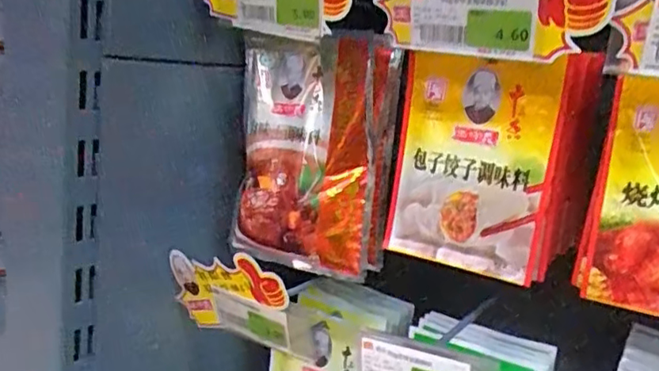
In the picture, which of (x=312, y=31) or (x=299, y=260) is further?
(x=299, y=260)

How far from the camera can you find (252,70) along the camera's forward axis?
0.532m

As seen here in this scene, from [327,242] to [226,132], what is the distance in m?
0.179

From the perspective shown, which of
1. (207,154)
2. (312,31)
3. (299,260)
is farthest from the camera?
(207,154)

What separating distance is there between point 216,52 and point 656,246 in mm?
369

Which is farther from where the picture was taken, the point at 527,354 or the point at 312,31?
the point at 527,354

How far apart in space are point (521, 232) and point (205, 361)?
479 millimetres

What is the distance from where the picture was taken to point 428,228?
47.2 cm

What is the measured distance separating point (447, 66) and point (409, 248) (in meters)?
0.146

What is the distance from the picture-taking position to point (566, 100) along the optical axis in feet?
1.347

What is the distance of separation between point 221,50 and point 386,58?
145mm

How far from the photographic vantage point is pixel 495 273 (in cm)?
45.2

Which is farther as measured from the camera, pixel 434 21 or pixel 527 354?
pixel 527 354

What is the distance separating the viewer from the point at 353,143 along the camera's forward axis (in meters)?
0.483

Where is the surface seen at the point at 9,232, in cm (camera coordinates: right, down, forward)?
(-34.3, 5.0, 64.1)

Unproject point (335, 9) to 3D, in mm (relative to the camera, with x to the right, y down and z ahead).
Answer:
(4, -118, 400)

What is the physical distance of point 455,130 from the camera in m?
0.446

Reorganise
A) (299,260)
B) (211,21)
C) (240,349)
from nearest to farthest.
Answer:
(211,21) → (299,260) → (240,349)

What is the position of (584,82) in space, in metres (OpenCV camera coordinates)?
(0.176, -0.071, 0.413)

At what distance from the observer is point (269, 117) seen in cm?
51.7

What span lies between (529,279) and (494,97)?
0.137 meters

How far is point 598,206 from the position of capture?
0.430 meters

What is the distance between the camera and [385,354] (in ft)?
1.390
